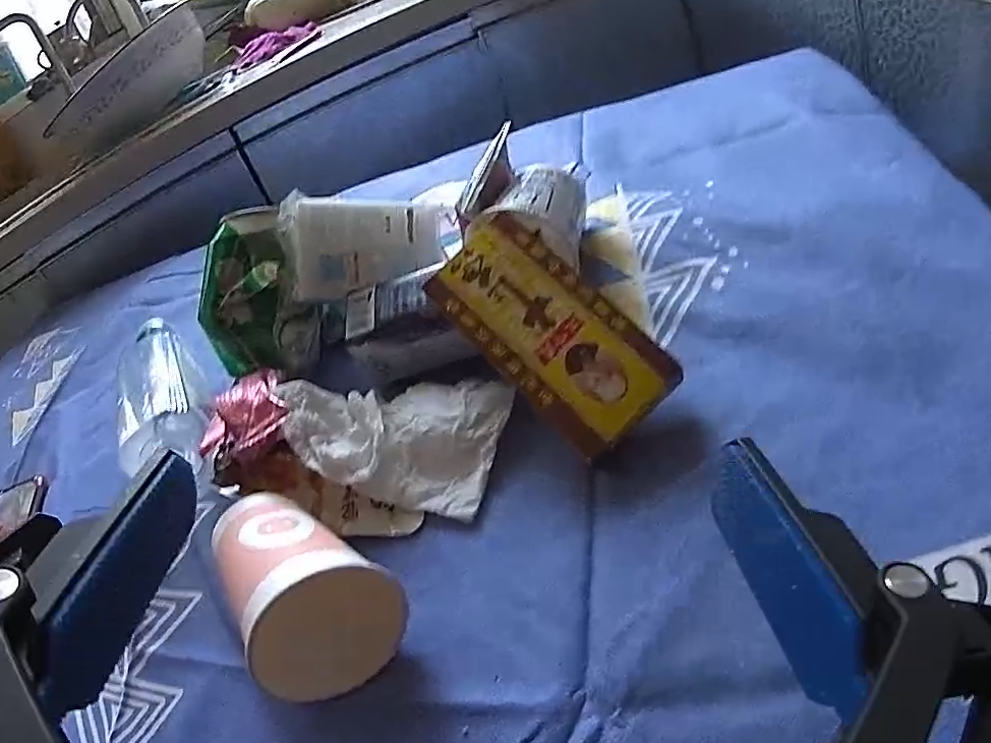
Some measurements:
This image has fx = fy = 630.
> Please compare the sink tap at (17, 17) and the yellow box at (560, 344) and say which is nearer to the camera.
the yellow box
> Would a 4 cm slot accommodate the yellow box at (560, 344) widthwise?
no
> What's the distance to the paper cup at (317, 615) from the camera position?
about 20.9 cm
